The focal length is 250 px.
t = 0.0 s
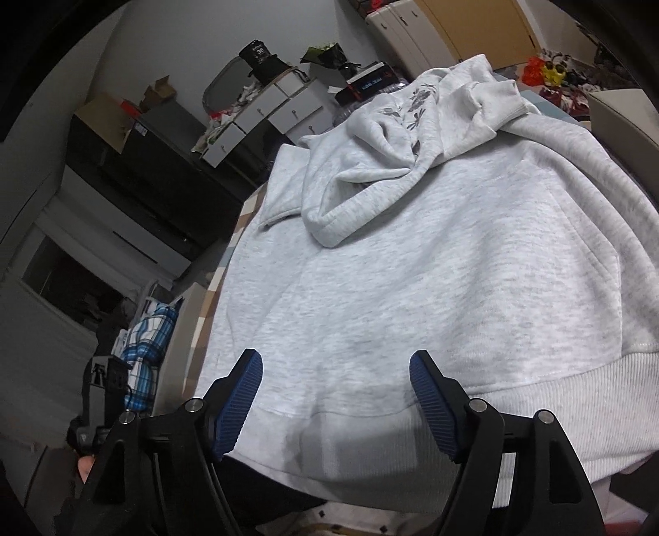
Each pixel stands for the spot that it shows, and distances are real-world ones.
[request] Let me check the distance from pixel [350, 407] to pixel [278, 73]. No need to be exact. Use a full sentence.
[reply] The direct distance between pixel [350, 407] and pixel [278, 73] works out to 1.7 m.
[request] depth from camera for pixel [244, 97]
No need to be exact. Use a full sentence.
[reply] The depth of pixel [244, 97] is 1.2 m.
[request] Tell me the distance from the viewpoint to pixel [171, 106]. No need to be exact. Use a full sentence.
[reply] The distance from the camera to pixel [171, 106] comes out to 1.4 m.
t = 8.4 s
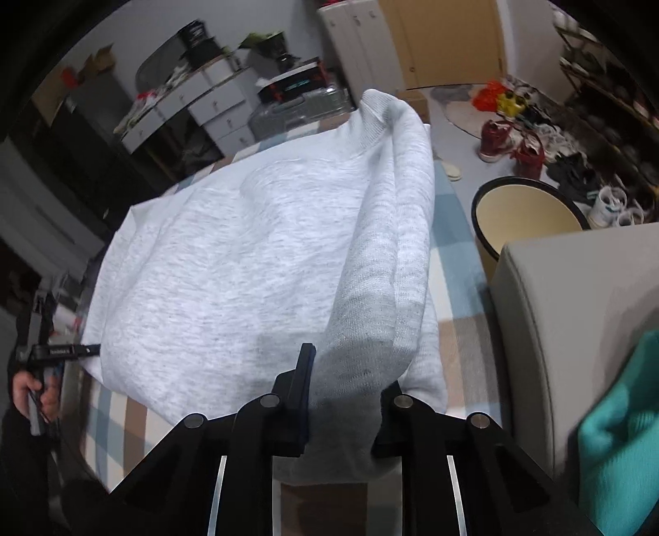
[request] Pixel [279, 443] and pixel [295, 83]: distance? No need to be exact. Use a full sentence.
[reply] Between pixel [279, 443] and pixel [295, 83], the distance is 1.2 m.
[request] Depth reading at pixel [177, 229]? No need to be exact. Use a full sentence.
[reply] The z-distance from the camera to pixel [177, 229] is 0.2 m.
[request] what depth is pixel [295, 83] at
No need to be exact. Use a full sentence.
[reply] Relative to the camera, pixel [295, 83] sits at a depth of 0.9 m.
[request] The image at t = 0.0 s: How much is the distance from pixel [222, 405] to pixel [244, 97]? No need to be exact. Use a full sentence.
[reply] From pixel [222, 405] to pixel [244, 97] it is 1.8 m.
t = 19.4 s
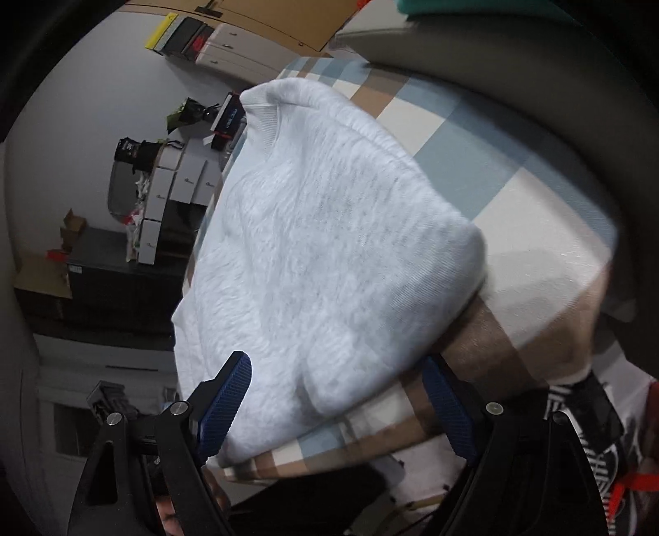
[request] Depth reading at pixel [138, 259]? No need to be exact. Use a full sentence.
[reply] Relative to the camera, pixel [138, 259] sits at a depth of 1.5 m.
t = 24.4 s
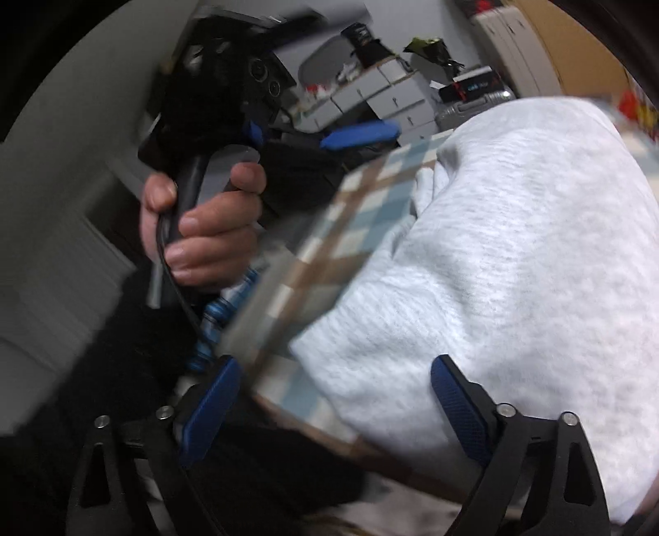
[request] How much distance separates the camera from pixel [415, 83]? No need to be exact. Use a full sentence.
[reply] Measured from the camera, pixel [415, 83] is 1.1 m away.
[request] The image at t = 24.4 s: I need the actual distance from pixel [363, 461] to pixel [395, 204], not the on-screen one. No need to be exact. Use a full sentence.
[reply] The straight-line distance between pixel [363, 461] and pixel [395, 204] is 0.4 m.
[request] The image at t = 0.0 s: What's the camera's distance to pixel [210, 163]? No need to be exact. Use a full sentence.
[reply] Pixel [210, 163] is at a depth of 1.5 m.
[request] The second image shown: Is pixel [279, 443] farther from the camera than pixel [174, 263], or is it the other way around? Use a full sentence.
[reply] Of pixel [279, 443] and pixel [174, 263], the one with the larger depth is pixel [174, 263].
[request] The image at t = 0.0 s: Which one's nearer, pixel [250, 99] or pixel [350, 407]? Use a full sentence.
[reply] Of pixel [250, 99] and pixel [350, 407], the camera is closer to pixel [350, 407].
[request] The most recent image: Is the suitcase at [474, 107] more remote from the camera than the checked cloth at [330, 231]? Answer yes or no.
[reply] yes
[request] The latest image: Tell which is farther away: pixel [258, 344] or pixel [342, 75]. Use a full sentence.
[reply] Of the two, pixel [258, 344] and pixel [342, 75], the farther is pixel [342, 75].
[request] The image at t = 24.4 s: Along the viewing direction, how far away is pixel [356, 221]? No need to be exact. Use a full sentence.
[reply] From the lens, pixel [356, 221] is about 0.5 m away.
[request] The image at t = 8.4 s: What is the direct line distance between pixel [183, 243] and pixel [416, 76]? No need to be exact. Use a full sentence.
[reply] The distance from pixel [183, 243] to pixel [416, 76] is 1.8 m.
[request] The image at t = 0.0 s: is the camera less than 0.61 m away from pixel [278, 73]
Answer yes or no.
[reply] no
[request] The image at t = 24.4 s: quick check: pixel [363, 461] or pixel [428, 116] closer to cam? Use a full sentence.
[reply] Looking at pixel [363, 461] and pixel [428, 116], what sits nearer the lens is pixel [363, 461].
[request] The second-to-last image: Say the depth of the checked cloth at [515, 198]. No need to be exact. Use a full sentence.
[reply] The camera sees the checked cloth at [515, 198] at a depth of 0.1 m.
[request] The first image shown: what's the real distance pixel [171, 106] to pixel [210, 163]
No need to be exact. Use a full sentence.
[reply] The distance of pixel [171, 106] from pixel [210, 163] is about 0.8 m.
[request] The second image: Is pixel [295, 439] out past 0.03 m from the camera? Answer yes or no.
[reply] yes
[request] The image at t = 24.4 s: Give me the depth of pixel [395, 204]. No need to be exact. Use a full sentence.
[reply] The distance from the camera to pixel [395, 204] is 0.4 m.
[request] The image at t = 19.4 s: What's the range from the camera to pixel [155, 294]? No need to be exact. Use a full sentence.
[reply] The distance between the lens and pixel [155, 294] is 1.8 m.
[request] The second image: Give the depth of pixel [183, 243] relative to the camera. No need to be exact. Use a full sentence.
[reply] The estimated depth of pixel [183, 243] from the camera is 0.2 m.
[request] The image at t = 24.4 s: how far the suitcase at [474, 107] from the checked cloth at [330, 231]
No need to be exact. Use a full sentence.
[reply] The vector from the suitcase at [474, 107] to the checked cloth at [330, 231] has a length of 1.0 m.
